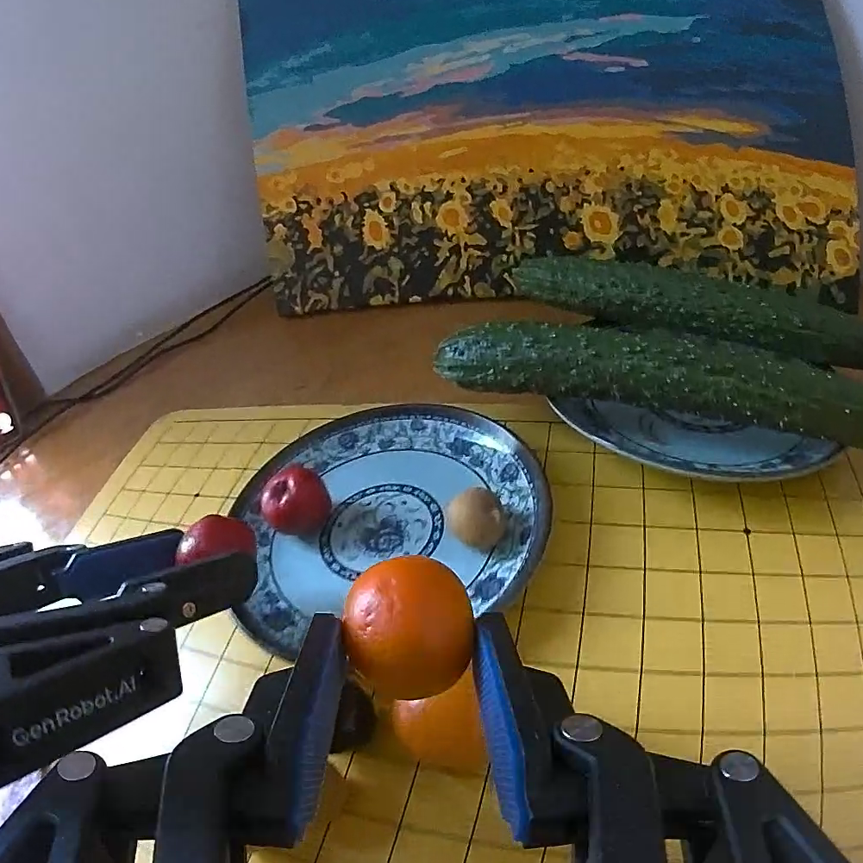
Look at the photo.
<question>with the sunflower painting as reference, is the orange at [408, 611] up or down in the image
A) down B) up</question>
<answer>A)</answer>
<question>The orange at [408, 611] is the target. Does the sunflower painting need to go farther from the camera or closer to it to reach it? Pick one.
A) closer B) farther</question>
<answer>A)</answer>
<question>Getting the apple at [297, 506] to the sunflower painting means moving it which way on screen, right or left?
A) left B) right</question>
<answer>B)</answer>
<question>Would the gripper, opening to 0.049 meters, be wide enough for the orange at [408, 611]?
A) No B) Yes</question>
<answer>B)</answer>
<question>Compared to the apple, is the sunflower painting down or up on screen?
A) up B) down</question>
<answer>A)</answer>
<question>Is the apple too wide to grasp if the fingers open to 0.01 meters?
A) Yes B) No</question>
<answer>A)</answer>
